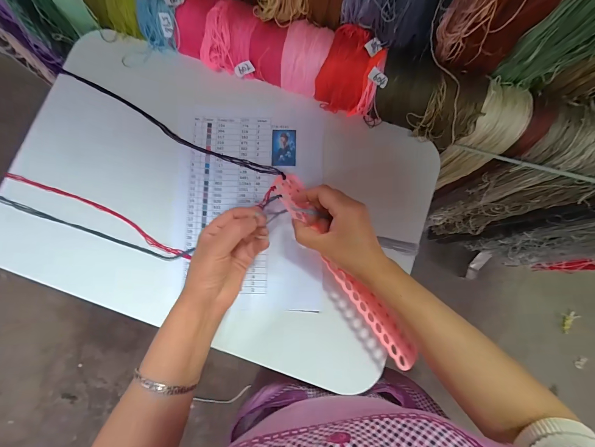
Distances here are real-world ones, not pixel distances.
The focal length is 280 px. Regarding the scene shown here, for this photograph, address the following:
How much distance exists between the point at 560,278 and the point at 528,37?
4.163 feet

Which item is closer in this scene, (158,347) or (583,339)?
(158,347)

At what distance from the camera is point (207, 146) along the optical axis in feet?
1.39

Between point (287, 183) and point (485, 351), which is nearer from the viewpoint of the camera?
point (485, 351)

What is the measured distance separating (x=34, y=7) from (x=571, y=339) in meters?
1.93

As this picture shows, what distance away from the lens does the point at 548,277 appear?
1207 millimetres

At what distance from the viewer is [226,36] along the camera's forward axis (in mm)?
389

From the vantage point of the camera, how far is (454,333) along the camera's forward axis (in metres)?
0.32

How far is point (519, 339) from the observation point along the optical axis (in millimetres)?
1373

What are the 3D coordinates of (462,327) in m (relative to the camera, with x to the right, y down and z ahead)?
(0.184, 0.116, 0.317)

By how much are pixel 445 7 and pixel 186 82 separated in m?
0.36

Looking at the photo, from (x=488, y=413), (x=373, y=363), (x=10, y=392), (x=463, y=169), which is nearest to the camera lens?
(x=488, y=413)

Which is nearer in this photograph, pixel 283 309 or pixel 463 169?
pixel 283 309

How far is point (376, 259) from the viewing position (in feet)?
1.10

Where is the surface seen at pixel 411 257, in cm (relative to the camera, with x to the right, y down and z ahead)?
(16.2, 4.7, 40.2)

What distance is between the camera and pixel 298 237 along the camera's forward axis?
0.35 meters

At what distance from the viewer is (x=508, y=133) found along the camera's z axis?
37.2 centimetres

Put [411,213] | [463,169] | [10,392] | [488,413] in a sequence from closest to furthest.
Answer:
[488,413] → [411,213] → [463,169] → [10,392]

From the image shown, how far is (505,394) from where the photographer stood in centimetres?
28.4

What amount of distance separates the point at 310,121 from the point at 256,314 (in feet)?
0.97

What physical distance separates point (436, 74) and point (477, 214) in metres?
0.34

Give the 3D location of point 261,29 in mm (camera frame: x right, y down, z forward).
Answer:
(-49, -264, 389)

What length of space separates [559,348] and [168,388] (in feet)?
5.33
